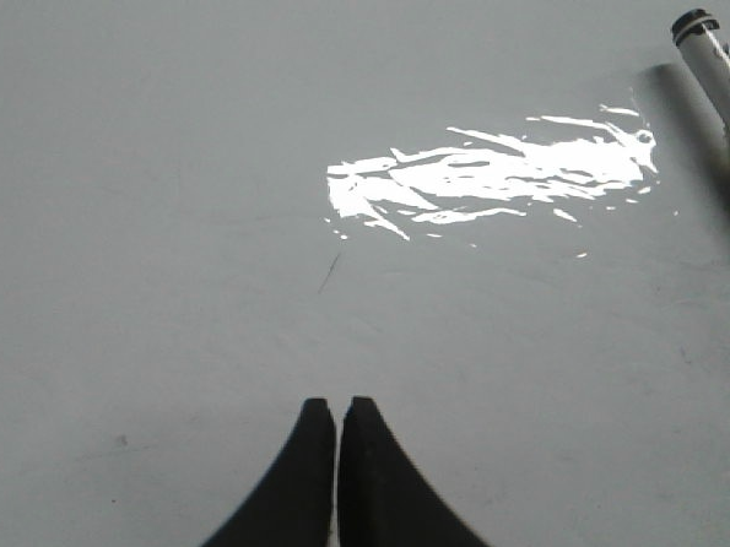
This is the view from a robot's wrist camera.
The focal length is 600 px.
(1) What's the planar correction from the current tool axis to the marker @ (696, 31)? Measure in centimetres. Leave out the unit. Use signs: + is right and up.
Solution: [+13.3, +7.5]
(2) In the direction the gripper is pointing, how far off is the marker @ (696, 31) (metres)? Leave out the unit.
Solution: 0.141
